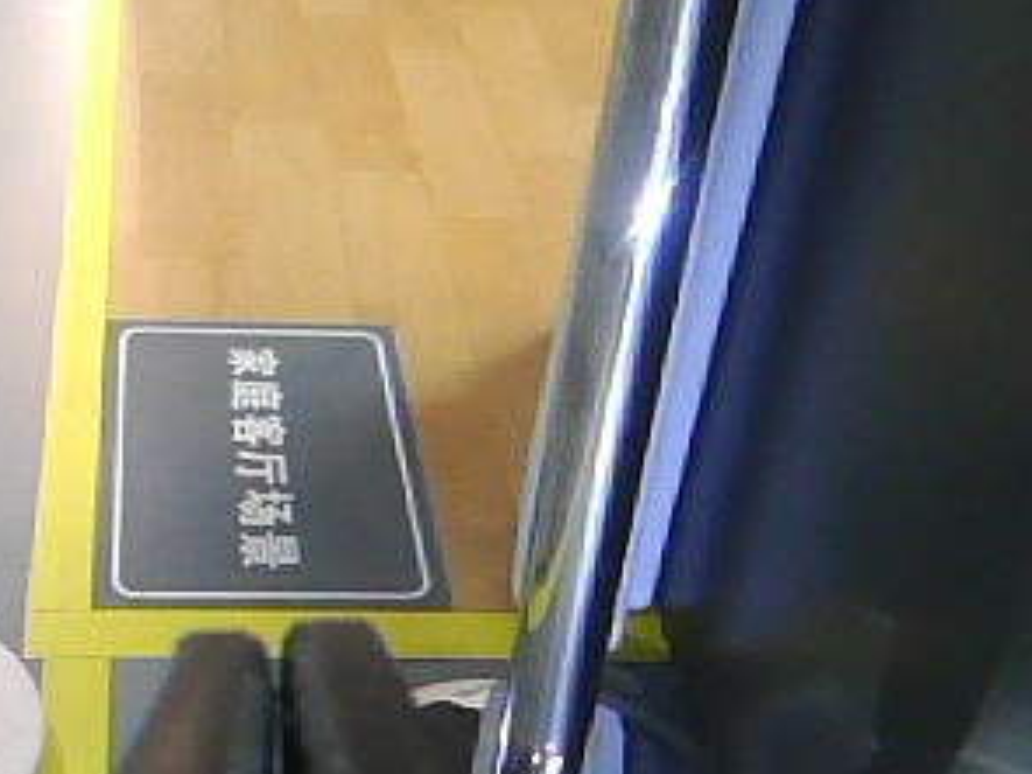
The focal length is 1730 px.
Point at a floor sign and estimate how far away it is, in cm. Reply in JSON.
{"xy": [267, 460], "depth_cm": 165.2}
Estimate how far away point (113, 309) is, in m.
1.862
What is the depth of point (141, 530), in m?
1.555
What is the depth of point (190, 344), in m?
1.814
